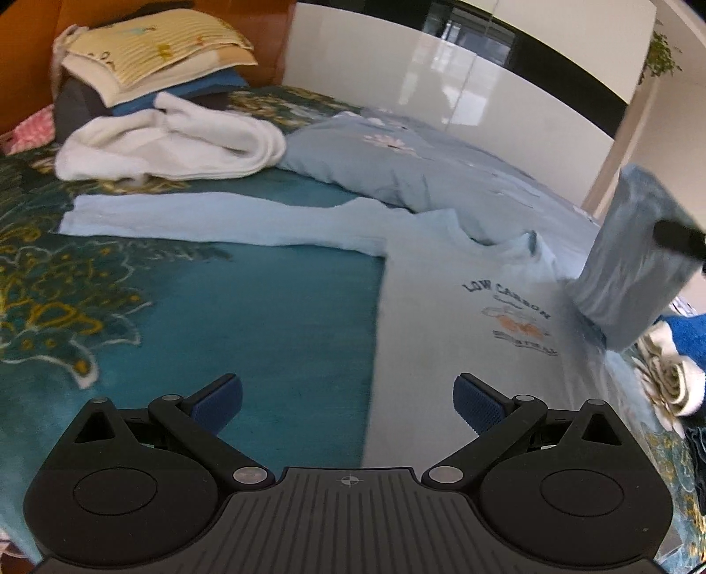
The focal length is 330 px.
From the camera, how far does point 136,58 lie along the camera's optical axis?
33.4 centimetres

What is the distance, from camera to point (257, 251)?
29.9cm

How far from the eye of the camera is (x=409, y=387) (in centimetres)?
22.0

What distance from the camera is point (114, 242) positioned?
0.241 meters

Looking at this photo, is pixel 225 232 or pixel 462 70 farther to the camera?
pixel 462 70

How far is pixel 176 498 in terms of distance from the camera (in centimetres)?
5.0

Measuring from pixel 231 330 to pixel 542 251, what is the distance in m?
0.481

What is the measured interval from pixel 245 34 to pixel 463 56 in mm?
1195

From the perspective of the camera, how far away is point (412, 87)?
5.063ft

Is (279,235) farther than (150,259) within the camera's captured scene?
Yes

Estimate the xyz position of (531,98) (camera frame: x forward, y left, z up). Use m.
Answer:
(1.430, -1.058, 1.187)

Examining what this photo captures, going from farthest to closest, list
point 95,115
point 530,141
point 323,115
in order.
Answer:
point 530,141 → point 323,115 → point 95,115

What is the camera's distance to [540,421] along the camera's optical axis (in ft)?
0.263

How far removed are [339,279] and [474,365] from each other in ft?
0.469

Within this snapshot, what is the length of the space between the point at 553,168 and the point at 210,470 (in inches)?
87.43

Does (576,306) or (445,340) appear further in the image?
(576,306)

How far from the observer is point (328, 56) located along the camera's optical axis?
4.861 ft

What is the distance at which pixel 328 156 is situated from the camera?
48.2 cm

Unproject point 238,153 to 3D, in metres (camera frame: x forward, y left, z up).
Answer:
(0.423, 0.161, 0.215)

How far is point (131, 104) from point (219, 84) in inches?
9.95

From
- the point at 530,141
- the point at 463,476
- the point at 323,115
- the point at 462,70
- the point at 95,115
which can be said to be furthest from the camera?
the point at 530,141

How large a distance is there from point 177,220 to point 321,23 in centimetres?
184.8

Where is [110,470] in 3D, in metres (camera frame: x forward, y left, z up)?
(0.052, 0.053, -0.037)
